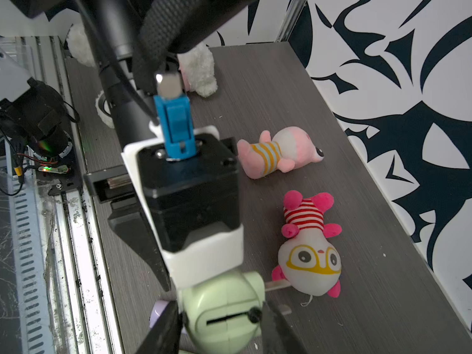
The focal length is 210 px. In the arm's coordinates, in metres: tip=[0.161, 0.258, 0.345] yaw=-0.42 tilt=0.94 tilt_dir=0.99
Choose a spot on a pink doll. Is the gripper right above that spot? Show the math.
Pink doll: pixel (288, 152)
Where the gripper would land: (227, 310)
Gap right in the image ≈ 0.192 m
Gap up in the image ≈ 0.284 m
Image right, in the arm's axes = (cos(yaw), sin(yaw)) = (cos(-0.42), sin(-0.42)) = (0.913, -0.408)
Image up, in the arm's axes = (-sin(yaw), cos(yaw)) = (0.408, 0.913)
Move = gap right · image right + gap up · image up = 0.192 · (0.913, -0.408) + 0.284 · (0.408, 0.913) = (0.291, 0.181) m
Target = tip + move = (0.161, 0.258) + (0.291, 0.181) = (0.452, 0.439) m
Length of the move = √(0.291² + 0.181²) = 0.343 m
Lined up (within 0.02 m)? 0.343 ≥ 0.02, so no
